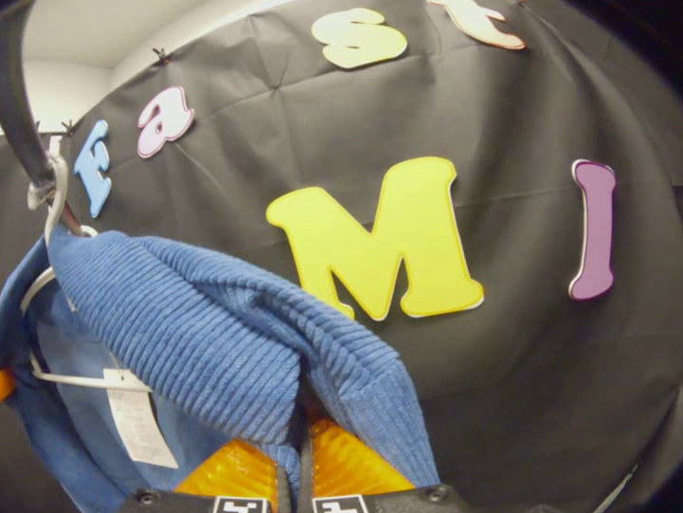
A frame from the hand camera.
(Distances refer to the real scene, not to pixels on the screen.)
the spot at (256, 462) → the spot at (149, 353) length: 64 millimetres
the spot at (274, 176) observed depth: 579 millimetres
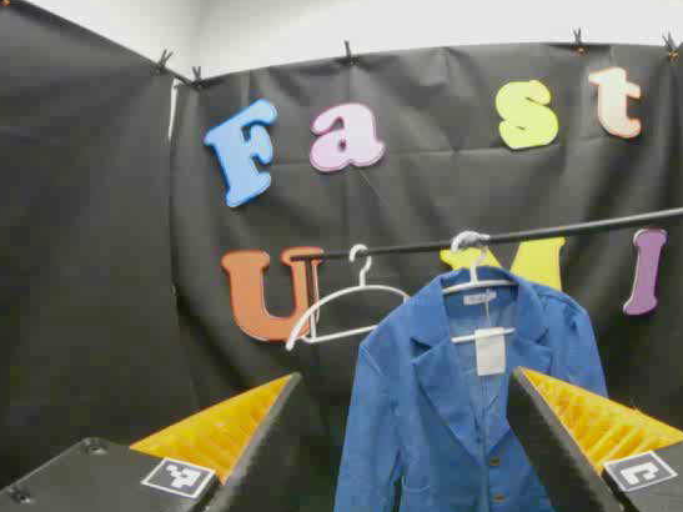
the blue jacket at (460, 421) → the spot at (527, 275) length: 525 millimetres
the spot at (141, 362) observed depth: 966 millimetres
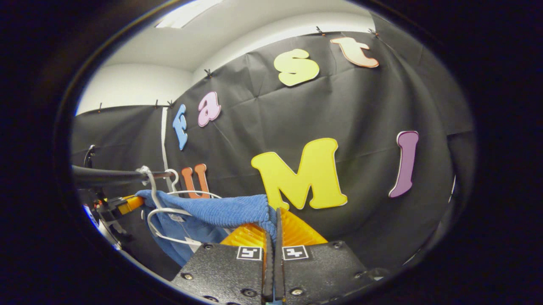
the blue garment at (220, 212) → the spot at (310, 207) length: 455 millimetres
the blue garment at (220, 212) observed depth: 123 millimetres
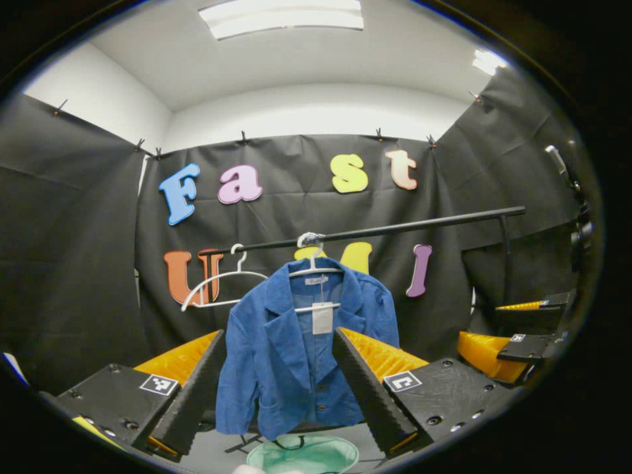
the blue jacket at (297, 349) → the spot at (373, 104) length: 1986 millimetres
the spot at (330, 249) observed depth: 880 millimetres
